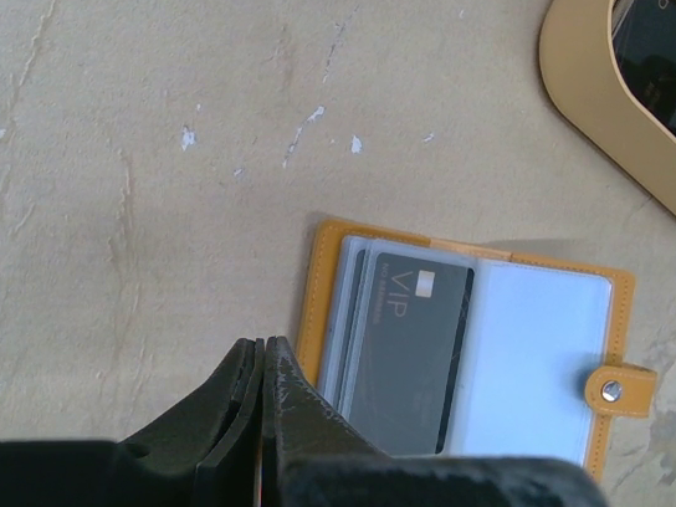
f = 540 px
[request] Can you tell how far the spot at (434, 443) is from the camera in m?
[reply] 0.240
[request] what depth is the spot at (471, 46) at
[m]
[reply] 0.251
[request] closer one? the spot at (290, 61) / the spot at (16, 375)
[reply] spot at (16, 375)
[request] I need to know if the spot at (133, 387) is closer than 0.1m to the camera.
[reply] No.
